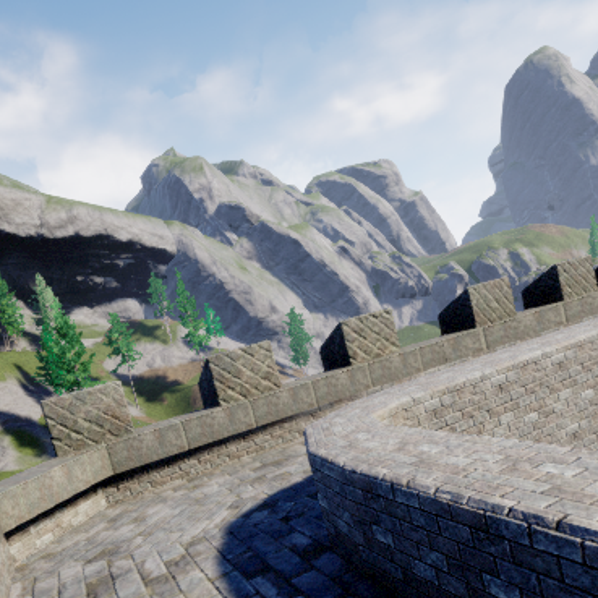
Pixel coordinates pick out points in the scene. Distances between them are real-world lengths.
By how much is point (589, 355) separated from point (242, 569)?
5815 millimetres

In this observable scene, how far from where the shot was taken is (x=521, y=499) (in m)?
2.67

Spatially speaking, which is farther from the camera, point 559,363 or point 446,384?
point 559,363

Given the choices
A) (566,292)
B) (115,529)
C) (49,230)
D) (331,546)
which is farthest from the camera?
(49,230)

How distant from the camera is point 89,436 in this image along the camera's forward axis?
27.9 feet

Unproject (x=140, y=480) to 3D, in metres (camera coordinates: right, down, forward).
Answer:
(-2.79, 3.21, 8.54)

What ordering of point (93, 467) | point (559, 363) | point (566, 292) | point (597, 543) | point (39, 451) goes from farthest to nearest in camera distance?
point (39, 451) → point (566, 292) → point (93, 467) → point (559, 363) → point (597, 543)

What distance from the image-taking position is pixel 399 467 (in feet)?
12.0

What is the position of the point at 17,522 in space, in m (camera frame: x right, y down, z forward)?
(-3.79, 3.01, 6.35)

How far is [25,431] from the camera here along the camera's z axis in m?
54.0

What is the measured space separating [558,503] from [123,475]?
25.0 feet

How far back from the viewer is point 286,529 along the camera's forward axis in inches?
217

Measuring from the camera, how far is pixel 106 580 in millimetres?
5197

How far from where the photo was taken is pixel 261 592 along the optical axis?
4.22 m

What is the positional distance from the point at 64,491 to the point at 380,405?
16.0 ft

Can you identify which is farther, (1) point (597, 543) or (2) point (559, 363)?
(2) point (559, 363)

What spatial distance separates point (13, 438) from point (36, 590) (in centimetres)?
5590

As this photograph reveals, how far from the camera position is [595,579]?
2.18m

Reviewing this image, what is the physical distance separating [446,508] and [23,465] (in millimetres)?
56595

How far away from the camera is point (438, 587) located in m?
3.18

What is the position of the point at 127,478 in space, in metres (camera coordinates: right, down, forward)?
(-3.00, 3.16, 8.46)

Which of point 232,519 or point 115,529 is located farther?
point 115,529

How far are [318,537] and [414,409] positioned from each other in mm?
1989
